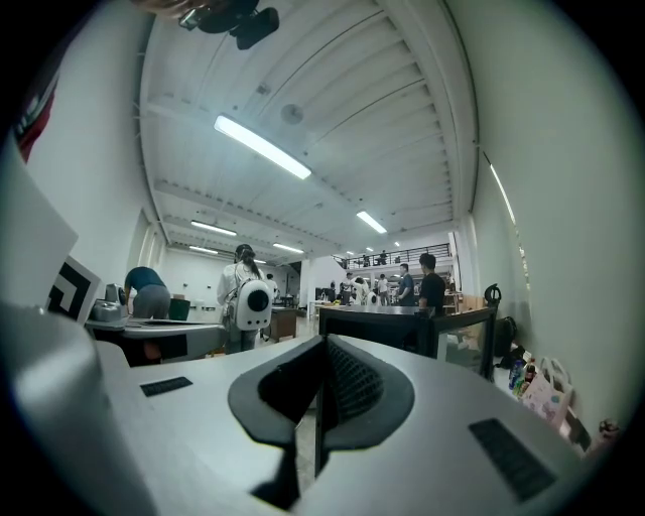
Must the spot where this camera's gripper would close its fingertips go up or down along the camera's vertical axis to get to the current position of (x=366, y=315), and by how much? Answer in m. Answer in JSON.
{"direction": "down", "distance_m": 0.143}

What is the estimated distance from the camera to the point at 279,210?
3450mm

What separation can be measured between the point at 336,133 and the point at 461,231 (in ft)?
11.76

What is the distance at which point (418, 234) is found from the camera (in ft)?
12.98

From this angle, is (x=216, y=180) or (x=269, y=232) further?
(x=269, y=232)

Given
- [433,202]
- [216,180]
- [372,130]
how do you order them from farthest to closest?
[433,202] > [216,180] > [372,130]

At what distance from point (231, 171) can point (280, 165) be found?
1216mm

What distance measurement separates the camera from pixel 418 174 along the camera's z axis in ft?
7.06

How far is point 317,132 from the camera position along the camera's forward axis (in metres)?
1.59

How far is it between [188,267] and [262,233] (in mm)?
3678

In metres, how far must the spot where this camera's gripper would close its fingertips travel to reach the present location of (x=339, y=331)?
0.48

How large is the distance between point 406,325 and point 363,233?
4.51 m

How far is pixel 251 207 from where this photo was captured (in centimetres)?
327.7

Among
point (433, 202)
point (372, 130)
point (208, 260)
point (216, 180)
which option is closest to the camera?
point (372, 130)

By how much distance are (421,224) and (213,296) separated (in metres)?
8.16

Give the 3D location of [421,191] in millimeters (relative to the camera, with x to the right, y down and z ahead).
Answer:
(1920, -1262, 2568)

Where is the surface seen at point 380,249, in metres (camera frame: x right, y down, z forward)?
(1.745, -0.191, 4.583)

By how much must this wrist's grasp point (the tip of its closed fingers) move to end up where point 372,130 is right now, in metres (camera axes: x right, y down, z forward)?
(0.596, -1.610, 1.408)

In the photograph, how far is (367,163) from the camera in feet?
6.79

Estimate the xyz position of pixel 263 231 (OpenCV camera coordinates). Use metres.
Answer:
(-1.990, -0.785, 4.650)

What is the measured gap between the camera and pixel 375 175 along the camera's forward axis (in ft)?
7.56

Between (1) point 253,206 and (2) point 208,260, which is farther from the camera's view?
(2) point 208,260

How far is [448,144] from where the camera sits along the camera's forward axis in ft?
4.54

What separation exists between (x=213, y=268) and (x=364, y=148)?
679.6 centimetres

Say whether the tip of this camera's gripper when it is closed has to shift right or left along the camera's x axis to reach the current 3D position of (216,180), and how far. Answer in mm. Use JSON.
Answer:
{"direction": "left", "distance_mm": 2039}

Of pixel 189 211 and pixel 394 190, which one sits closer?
pixel 394 190

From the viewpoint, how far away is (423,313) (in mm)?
326
